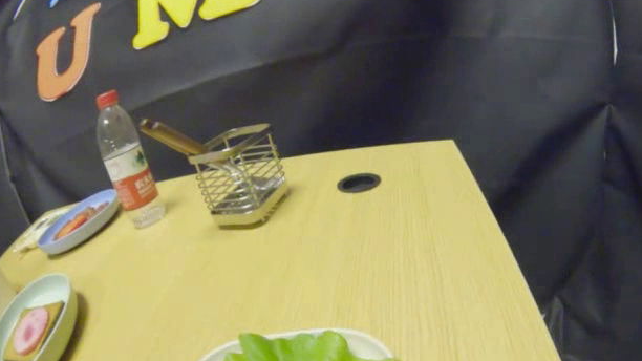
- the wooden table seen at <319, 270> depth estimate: 286 millimetres
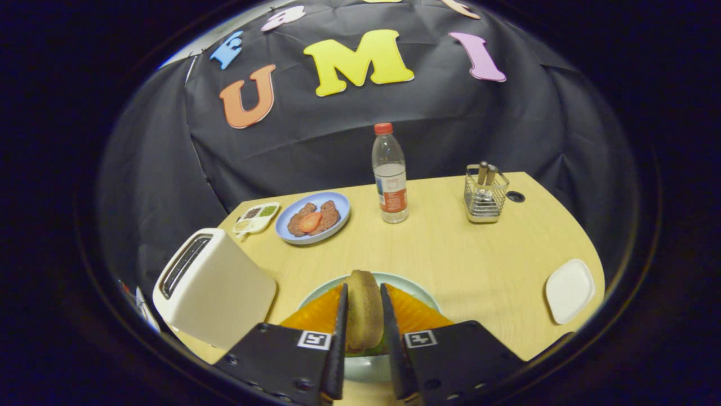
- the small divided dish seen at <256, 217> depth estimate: 534 millimetres
